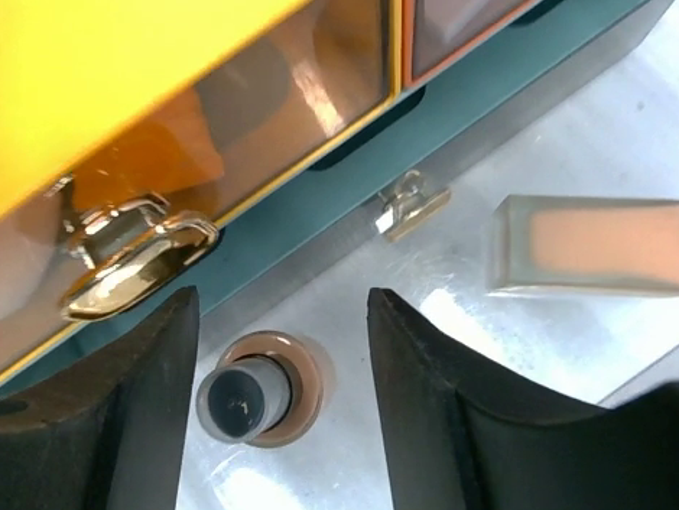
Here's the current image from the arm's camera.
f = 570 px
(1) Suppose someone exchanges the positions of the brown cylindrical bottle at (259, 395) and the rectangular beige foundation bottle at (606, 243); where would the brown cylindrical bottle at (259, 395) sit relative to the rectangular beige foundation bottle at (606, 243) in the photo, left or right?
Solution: right
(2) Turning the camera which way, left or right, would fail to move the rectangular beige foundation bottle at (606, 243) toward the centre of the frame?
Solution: left
